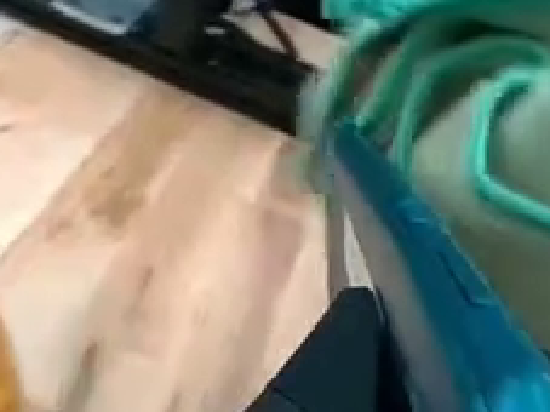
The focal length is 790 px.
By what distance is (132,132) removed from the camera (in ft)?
1.77

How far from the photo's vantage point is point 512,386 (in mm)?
59

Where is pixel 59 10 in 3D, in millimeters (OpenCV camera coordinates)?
(-158, -144, 591)

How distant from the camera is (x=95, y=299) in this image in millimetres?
414

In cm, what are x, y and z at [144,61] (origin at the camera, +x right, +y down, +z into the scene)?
(-9.6, -10.8, 59.5)

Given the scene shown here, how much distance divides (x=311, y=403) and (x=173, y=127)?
0.50 m

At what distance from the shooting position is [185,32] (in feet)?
1.89

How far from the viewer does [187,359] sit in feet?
1.32

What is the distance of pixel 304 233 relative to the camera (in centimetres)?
51.5

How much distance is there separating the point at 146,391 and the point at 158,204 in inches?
5.63

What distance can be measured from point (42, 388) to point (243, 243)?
0.16 metres

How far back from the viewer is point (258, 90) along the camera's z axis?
60.0cm

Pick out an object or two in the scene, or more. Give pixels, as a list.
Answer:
- dark phone (468, 384)

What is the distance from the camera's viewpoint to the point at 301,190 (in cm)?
55.3
